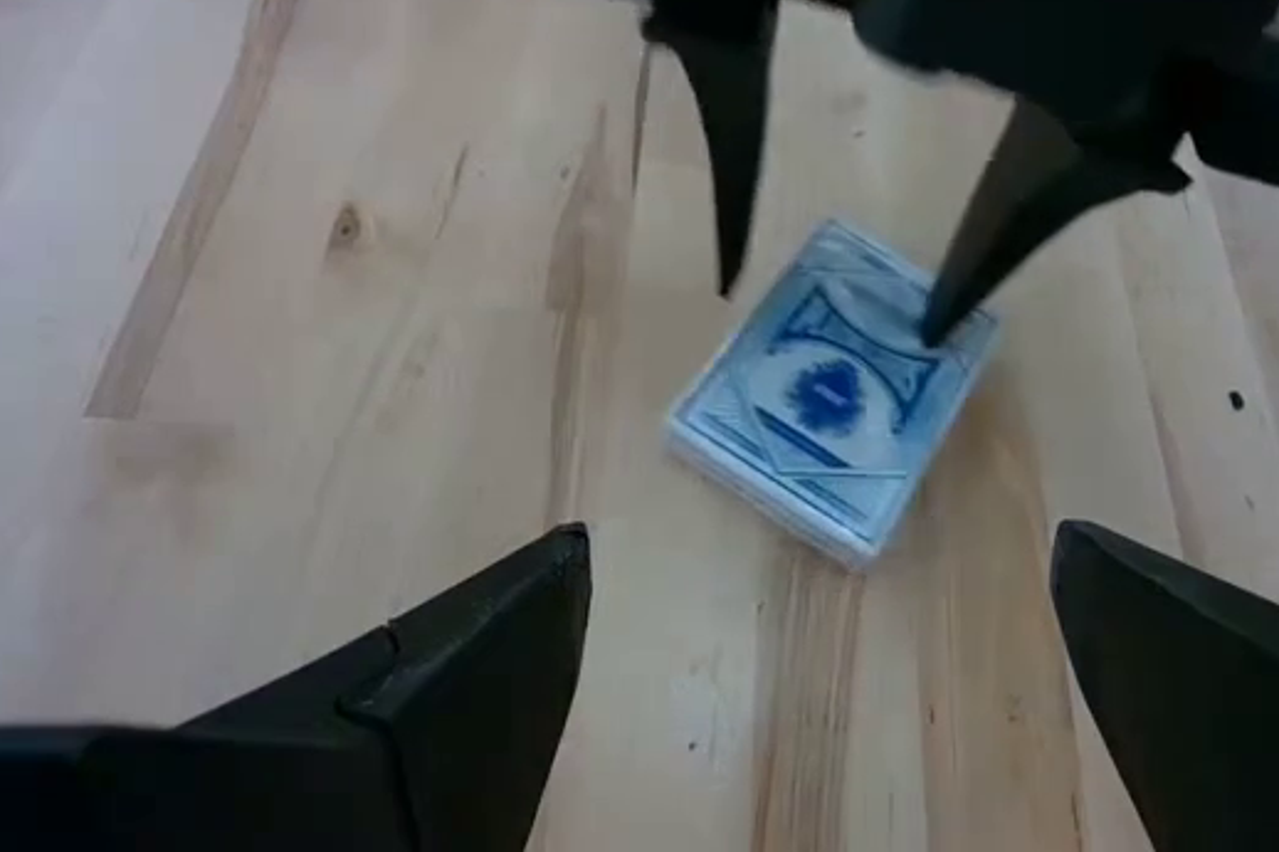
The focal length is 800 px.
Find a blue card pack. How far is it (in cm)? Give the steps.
Pixel: (823, 403)
Edge pixels: (743, 327), (933, 451)
Apparent span = √((933 - 743)² + (451 - 327)²) = 227 px
True span ≈ 6.3 cm
Depth = focal length × true span / apparent span = 800 × 6.3 / 227 = 22.2 cm
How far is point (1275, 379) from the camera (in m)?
0.278
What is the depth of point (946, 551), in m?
0.229
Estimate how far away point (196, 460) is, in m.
0.202
